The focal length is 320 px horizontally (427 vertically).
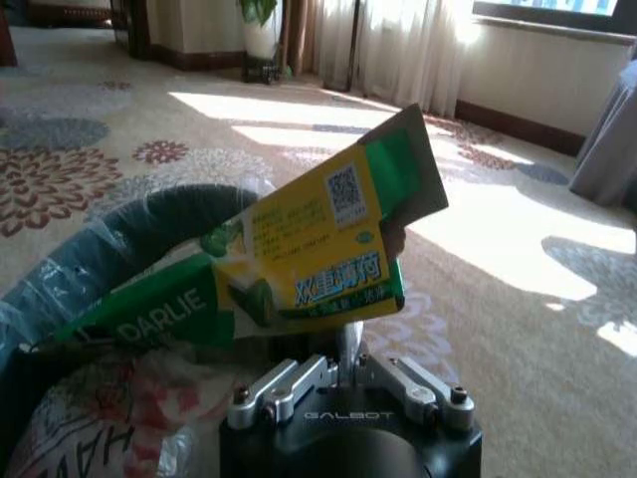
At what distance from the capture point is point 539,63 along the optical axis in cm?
196.6

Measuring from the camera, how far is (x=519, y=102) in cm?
207.5

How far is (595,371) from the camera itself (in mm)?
711

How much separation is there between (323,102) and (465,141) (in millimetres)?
928

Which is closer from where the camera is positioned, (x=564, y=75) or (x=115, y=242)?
(x=115, y=242)

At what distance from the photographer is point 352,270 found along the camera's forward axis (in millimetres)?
146

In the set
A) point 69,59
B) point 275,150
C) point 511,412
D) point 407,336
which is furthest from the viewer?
point 69,59

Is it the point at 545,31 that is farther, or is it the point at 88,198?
the point at 545,31

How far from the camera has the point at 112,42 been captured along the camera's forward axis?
3.092 metres

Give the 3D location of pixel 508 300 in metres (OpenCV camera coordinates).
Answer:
(0.496, 0.111, 0.862)

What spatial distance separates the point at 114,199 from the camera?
3.380 feet

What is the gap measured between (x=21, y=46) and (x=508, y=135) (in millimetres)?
3679

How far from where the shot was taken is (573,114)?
1.910 metres

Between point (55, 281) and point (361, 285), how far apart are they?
0.610 ft

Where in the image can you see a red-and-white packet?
(95, 418)

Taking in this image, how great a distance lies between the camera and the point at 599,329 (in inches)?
32.05

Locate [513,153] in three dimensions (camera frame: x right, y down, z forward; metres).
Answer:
(1.077, -0.385, 1.821)

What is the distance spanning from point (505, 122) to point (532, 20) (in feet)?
1.625
